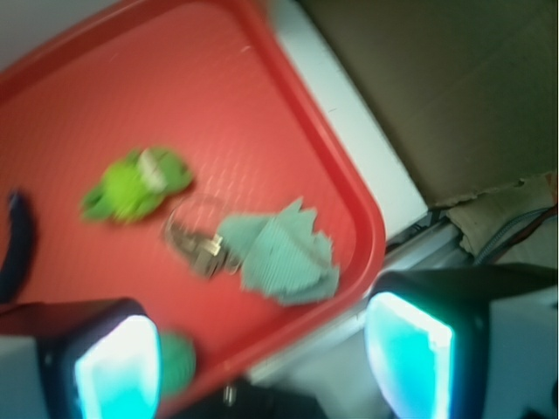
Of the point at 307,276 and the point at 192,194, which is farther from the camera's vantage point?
the point at 192,194

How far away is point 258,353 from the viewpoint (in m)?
0.197

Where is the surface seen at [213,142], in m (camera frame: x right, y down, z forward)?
(-0.041, -0.057, 0.229)

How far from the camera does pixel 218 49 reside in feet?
0.781

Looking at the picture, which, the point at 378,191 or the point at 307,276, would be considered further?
the point at 378,191

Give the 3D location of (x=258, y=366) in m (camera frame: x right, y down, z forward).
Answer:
(-0.005, 0.113, 0.210)

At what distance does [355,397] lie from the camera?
0.213 meters

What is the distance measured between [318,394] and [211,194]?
173 mm

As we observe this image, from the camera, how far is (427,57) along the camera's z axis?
0.167 meters

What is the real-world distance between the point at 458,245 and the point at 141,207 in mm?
245

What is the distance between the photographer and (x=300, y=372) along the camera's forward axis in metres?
0.212

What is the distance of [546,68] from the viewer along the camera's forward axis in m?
0.111

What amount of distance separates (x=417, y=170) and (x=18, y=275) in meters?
0.320

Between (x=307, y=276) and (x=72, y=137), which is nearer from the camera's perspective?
(x=307, y=276)

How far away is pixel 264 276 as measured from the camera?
0.164m

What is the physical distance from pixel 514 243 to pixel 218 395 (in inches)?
10.23

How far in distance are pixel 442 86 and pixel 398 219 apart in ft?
0.340

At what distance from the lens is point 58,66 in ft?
0.754

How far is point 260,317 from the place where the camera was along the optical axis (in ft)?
0.697

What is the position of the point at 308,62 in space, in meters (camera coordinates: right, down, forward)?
(0.037, -0.130, 0.243)

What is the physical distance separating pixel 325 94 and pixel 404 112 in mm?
67
